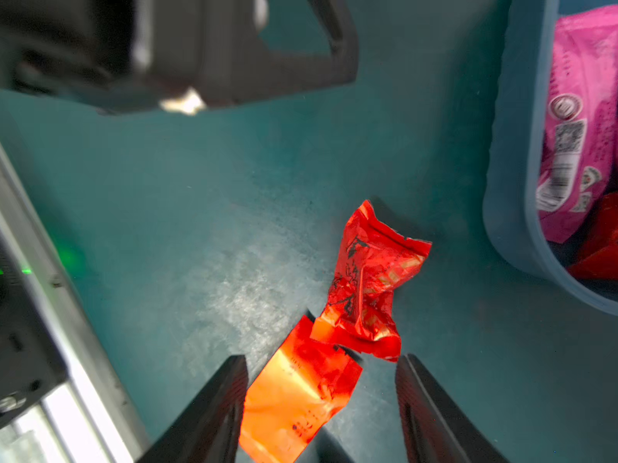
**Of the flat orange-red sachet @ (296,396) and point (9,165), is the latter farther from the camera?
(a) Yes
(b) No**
(a) Yes

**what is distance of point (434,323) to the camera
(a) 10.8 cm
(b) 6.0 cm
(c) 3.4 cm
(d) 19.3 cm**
(d) 19.3 cm

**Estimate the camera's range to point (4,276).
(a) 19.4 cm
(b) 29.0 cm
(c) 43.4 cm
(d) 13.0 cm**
(a) 19.4 cm

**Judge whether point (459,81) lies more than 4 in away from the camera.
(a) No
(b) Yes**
(b) Yes

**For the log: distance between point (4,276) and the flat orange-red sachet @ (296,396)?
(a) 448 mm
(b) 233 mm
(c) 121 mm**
(b) 233 mm

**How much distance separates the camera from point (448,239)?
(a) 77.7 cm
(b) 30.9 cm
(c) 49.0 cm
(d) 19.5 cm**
(d) 19.5 cm

